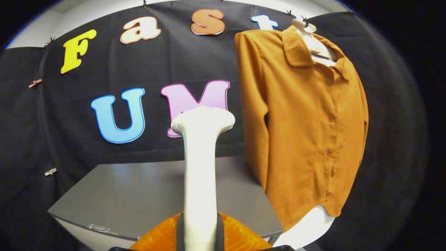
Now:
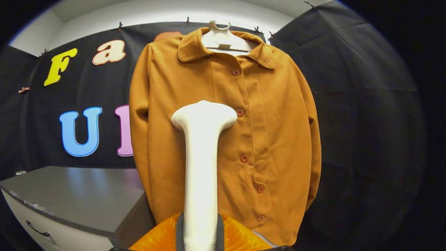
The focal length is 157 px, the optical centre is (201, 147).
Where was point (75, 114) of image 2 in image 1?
[111, 98]
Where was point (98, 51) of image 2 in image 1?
[125, 29]
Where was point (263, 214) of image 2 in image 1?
[330, 192]
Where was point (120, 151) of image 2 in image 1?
[170, 133]
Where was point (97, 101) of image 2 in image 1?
[136, 82]
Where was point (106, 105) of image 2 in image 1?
[148, 85]
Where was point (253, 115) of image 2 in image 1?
[338, 121]
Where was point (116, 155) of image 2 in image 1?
[166, 137]
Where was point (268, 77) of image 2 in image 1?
[346, 87]
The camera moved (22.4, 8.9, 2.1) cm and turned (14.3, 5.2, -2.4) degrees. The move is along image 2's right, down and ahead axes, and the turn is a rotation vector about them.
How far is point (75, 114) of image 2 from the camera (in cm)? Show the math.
Same point in image 1: (111, 98)
Lens distortion: too large to triangulate
Depth by eye ≈ 71.9 cm
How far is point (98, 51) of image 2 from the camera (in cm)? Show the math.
Same point in image 1: (125, 29)
Lens distortion: too large to triangulate
Depth by eye ≈ 70.1 cm
